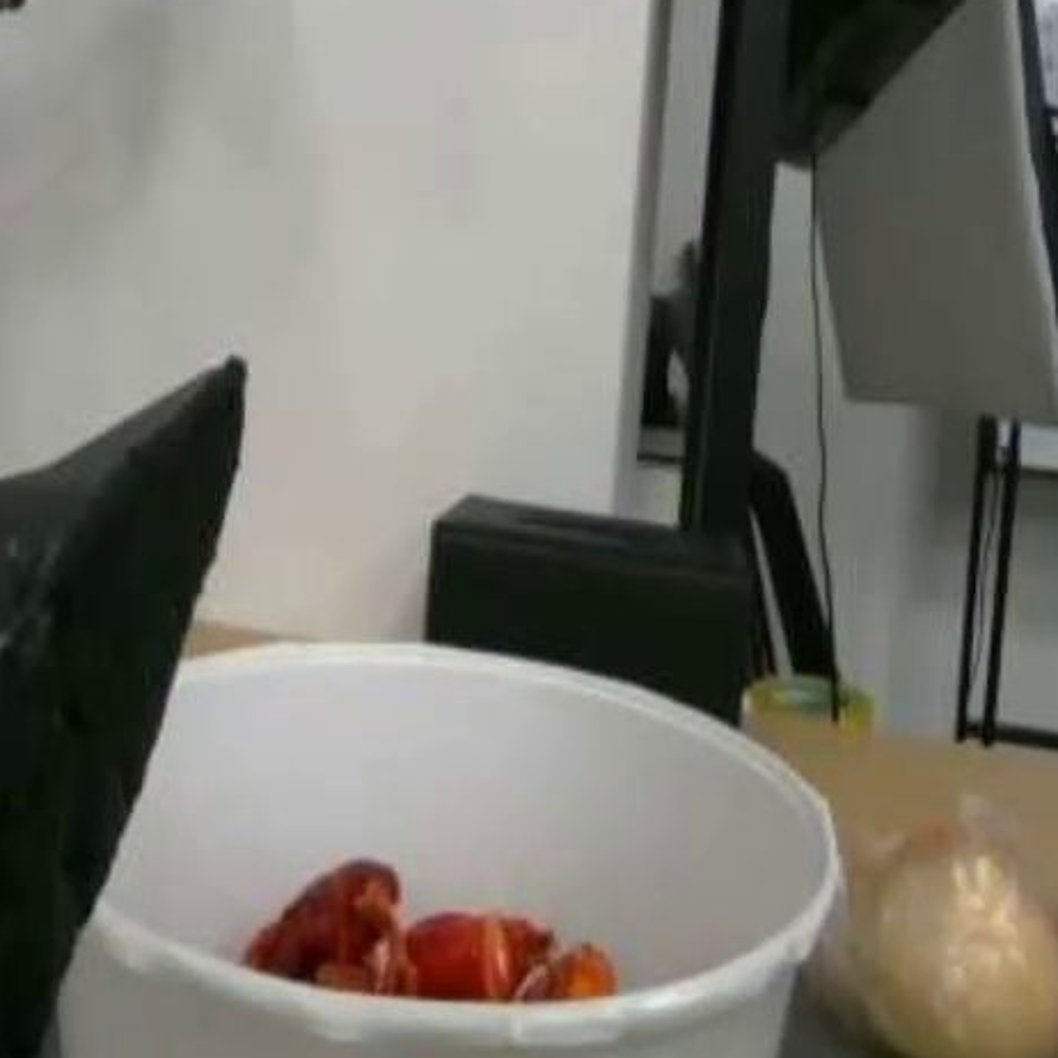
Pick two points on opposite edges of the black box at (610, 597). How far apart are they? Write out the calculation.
Physical span ~ 19.9 cm
Edge pixels: (431, 548), (751, 636)
Apparent span = sqrt((751 - 431)**2 + (636 - 548)**2) = 332 px
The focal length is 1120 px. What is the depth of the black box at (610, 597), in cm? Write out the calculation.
Distance = focal length * physical span / apparent span = 1120 * 19.9 / 332 = 67.1 cm
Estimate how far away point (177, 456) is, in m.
0.108
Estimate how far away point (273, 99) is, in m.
0.821
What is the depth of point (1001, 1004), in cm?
39.4
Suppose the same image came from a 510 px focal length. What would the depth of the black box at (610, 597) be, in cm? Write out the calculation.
Distance = focal length * physical span / apparent span = 510 * 19.9 / 332 = 30.6 cm
